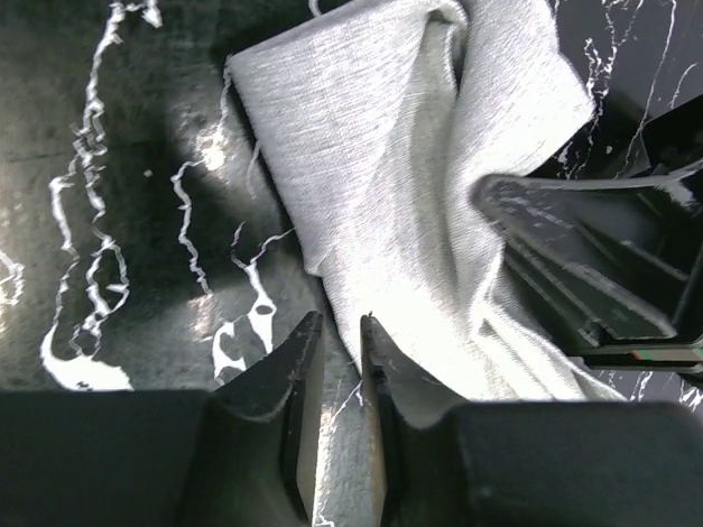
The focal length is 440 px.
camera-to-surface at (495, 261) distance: 165 mm.
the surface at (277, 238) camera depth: 165 mm.
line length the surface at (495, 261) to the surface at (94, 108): 141 mm.
